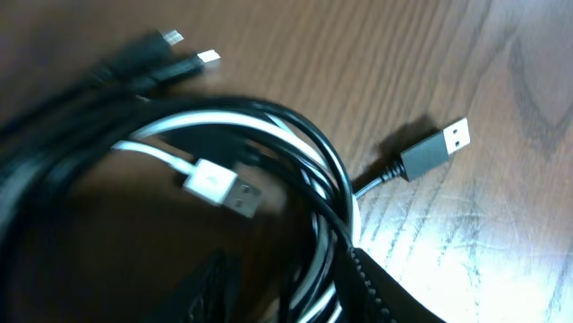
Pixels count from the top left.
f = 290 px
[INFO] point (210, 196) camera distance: 0.11 metres
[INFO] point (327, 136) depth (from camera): 0.12 metres
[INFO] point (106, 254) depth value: 0.10 metres
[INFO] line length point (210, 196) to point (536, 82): 0.17 metres
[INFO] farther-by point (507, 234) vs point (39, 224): 0.04 metres
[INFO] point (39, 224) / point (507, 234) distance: 0.19 metres
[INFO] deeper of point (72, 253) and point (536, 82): point (536, 82)
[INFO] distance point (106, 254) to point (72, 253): 0.01 metres
